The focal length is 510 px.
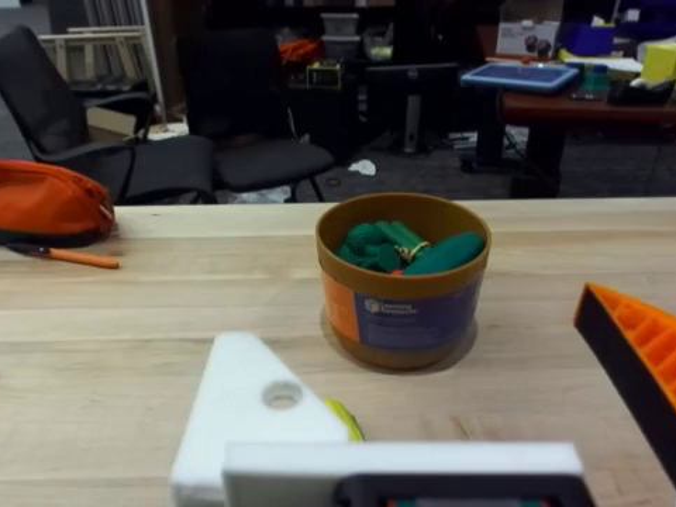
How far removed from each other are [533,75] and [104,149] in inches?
50.90

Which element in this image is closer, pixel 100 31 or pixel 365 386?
pixel 365 386

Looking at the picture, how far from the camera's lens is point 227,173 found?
1.974 m

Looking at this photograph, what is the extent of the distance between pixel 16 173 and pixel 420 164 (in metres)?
2.858

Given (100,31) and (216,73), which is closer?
(216,73)

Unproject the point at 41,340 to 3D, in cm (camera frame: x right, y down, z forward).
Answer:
(-25.7, 7.5, 44.7)

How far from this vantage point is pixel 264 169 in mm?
1995

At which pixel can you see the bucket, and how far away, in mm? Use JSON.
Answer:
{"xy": [400, 282], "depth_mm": 349}

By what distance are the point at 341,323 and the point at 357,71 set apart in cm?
344.4

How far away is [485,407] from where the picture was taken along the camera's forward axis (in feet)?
1.229

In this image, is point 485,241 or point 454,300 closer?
point 454,300

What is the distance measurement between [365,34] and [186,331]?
3775 millimetres

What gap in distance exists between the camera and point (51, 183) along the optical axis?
0.565 meters

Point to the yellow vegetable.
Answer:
(347, 420)

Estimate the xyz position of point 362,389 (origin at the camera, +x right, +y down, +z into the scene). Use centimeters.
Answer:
(1.9, 10.4, 39.2)

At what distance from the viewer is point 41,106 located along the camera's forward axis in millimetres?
1587

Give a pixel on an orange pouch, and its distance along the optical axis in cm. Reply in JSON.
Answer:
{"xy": [2, 197], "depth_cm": 57.4}

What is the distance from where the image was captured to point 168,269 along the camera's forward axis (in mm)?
544

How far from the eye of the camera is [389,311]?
0.366 m

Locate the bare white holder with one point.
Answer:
[255,409]

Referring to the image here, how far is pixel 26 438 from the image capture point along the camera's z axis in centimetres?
35.8
